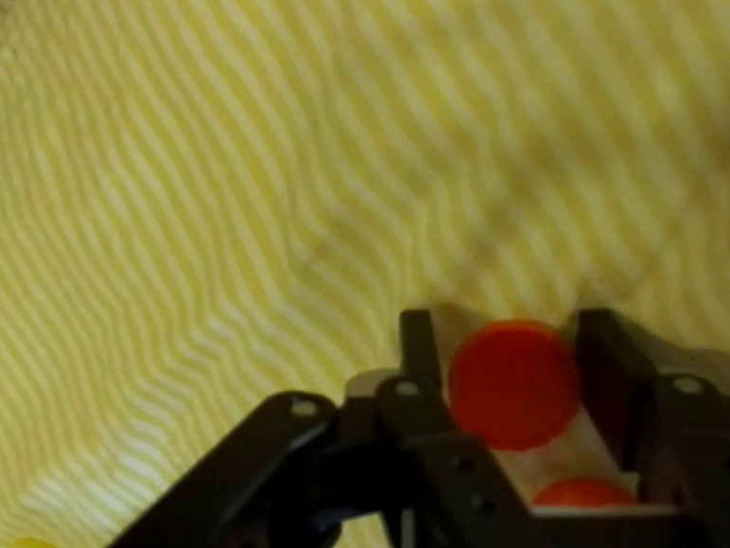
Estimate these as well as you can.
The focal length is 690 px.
- Who's closer to the camera, the spot at pixel 107,511 or the spot at pixel 320,140?
- It's the spot at pixel 320,140.
- Which is nearer in depth, the spot at pixel 102,257 or the spot at pixel 443,273?
- Closer: the spot at pixel 443,273
- Give the depth of the spot at pixel 141,14 relative to the camera.
- Roughly 8.3 in from the viewpoint.
- Find the depth of the spot at pixel 165,242.
- Its depth is about 8.6 in.
- does the spot at pixel 23,182 sit further than 20 in away from the lens
- no
- Based on this photo, what's the distance between the spot at pixel 141,14 and the spot at pixel 320,140?
- They're about 3.0 in apart.
- If I drew a straight line from the spot at pixel 443,273 to the spot at pixel 107,511, how long would it be?
- Estimated: 6.7 in.
